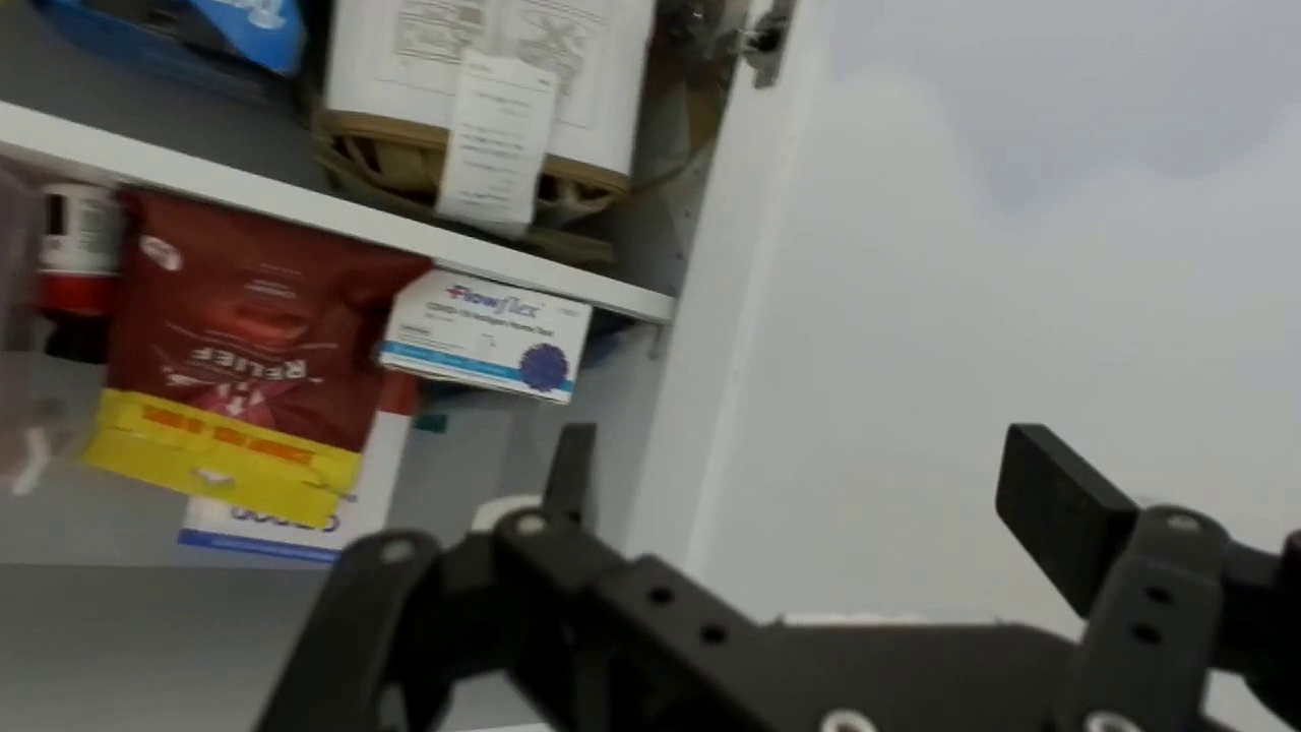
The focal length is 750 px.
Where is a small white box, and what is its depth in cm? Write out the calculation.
Position in the image: (488, 337)
Opposite edges: (390, 313), (580, 358)
Size in the image = √((580 - 390)² + (358 - 313)²) = 195 px
Real size ≈ 11.4 cm
Distance from the camera = focal length × real size / size in the image = 750 × 11.4 / 195 = 43.8 cm
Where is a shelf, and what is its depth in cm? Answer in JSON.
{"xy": [334, 216], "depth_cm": 37.6}
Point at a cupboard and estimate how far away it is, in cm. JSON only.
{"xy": [621, 427], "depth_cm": 51.8}
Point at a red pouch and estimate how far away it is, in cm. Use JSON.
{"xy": [250, 329], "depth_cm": 39.7}
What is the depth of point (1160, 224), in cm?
25.9
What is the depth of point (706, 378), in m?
0.44
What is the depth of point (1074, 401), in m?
0.27
